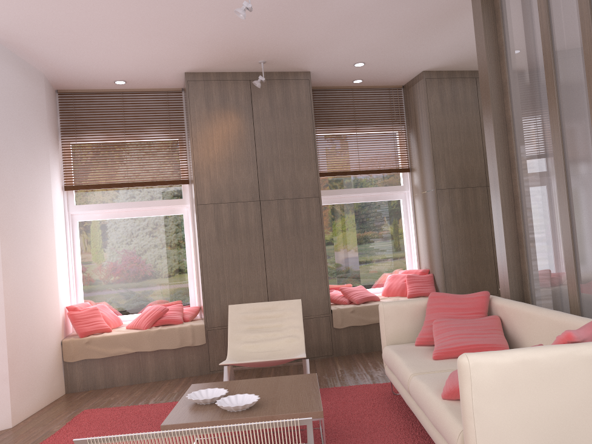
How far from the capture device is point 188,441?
1.54m

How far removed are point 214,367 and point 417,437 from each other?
2.87 m

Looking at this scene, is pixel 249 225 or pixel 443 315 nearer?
pixel 443 315

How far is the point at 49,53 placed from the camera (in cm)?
502

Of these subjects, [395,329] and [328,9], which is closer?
[395,329]

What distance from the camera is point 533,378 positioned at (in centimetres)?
214

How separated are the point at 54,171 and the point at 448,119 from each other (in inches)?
178

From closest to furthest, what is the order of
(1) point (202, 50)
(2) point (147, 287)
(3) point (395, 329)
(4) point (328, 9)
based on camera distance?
(3) point (395, 329) → (4) point (328, 9) → (1) point (202, 50) → (2) point (147, 287)

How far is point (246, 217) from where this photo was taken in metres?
5.87

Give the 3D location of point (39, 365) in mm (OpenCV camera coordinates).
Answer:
(-2324, 1299, 4875)

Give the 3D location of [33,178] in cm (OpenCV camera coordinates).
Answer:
(-247, -41, 509)

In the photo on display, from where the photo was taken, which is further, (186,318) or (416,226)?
(416,226)

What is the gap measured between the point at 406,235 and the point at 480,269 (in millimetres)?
1042

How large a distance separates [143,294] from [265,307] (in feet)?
6.23

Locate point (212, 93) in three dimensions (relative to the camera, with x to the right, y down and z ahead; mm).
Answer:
(-912, -1401, 5880)

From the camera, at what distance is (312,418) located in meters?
2.80

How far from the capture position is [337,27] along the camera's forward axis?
4969 millimetres

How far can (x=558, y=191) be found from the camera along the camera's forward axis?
3.43 metres

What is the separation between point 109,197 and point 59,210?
616 mm

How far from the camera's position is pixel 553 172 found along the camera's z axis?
11.8ft

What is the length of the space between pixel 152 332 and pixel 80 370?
2.57 feet

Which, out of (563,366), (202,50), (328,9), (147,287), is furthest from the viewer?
(147,287)

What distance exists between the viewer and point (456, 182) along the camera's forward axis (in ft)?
21.2
